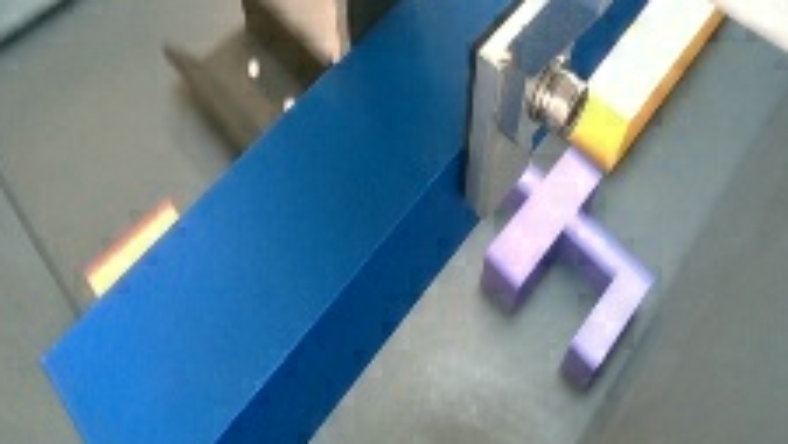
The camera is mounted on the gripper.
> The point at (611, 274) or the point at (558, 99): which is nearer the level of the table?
Of the point at (611, 274) and the point at (558, 99), the point at (611, 274) is lower.
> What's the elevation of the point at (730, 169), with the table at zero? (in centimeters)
The point at (730, 169) is 0.0 cm above the table.
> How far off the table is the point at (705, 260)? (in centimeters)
Measured up from the table, the point at (705, 260) is at 1.8 cm.
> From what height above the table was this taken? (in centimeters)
The camera is 35.6 cm above the table.
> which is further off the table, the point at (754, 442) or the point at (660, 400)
The one that's higher is the point at (754, 442).
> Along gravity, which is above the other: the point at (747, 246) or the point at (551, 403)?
Of the point at (747, 246) and the point at (551, 403), the point at (747, 246) is higher.
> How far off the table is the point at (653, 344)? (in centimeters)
The point at (653, 344) is 1.7 cm above the table.
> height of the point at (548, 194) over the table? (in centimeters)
Relative to the table, the height of the point at (548, 194) is 3.0 cm.
